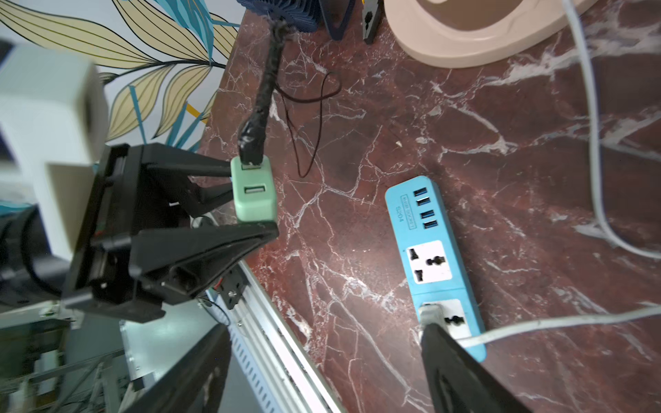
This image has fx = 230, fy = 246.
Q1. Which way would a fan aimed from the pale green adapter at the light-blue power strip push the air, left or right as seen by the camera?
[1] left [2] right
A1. 2

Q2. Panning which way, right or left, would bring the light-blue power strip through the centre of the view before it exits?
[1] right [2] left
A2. 1

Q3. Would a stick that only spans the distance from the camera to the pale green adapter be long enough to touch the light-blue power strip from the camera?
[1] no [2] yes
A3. 1

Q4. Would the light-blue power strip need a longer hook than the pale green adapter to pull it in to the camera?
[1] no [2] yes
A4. 2

